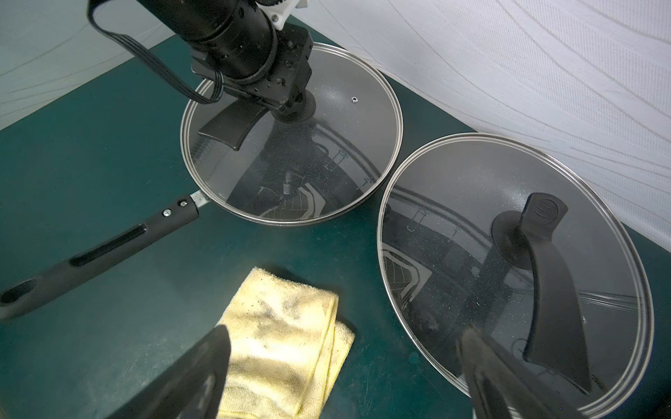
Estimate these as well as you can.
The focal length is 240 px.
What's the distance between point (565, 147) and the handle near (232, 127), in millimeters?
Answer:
510 mm.
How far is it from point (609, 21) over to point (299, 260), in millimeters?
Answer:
486 mm.
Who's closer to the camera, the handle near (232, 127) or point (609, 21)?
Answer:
The handle near (232, 127).
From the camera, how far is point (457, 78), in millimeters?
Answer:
432 mm.
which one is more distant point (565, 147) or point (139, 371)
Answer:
Point (565, 147).
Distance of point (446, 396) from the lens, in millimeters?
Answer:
288 mm.
